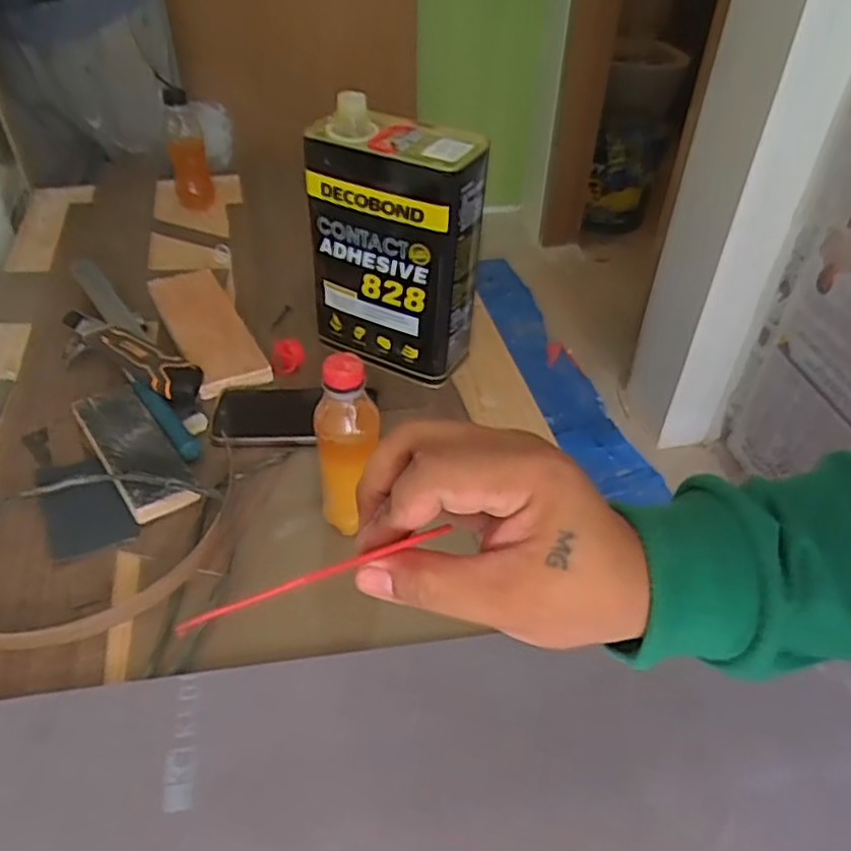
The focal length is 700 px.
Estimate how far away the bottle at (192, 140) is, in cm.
103.1
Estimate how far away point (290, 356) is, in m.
0.777
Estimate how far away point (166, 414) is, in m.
0.705
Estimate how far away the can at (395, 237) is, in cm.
73.4
